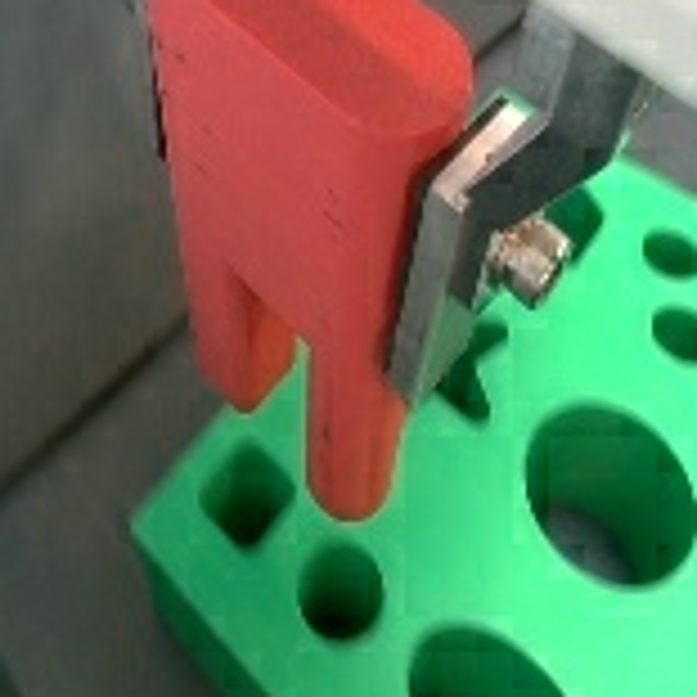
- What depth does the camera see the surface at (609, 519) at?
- Maybe 284 mm.
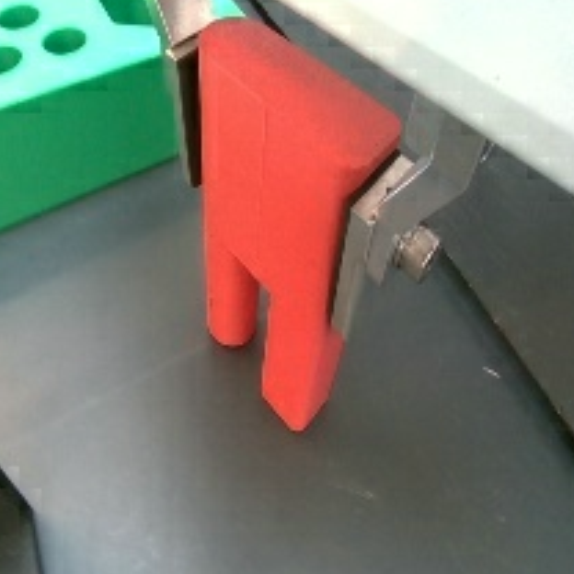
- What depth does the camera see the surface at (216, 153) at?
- Maybe 136 mm.
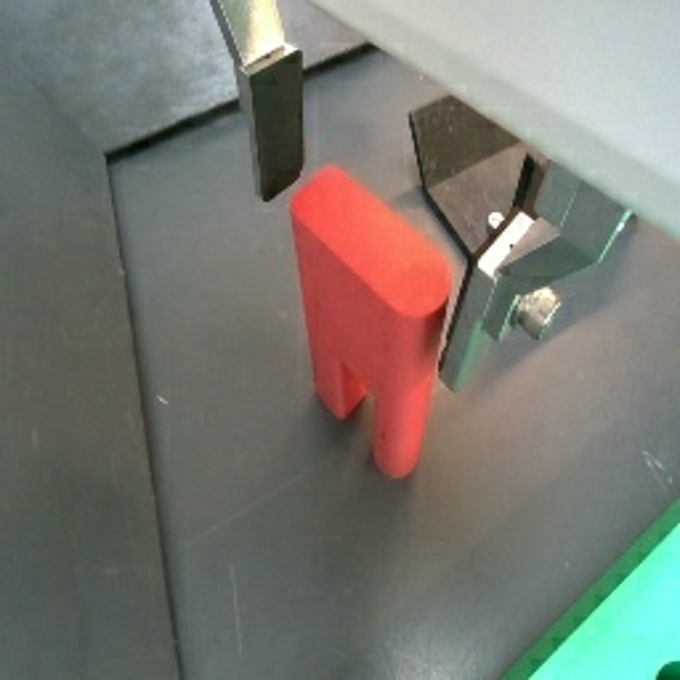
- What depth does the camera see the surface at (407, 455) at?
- Maybe 193 mm.
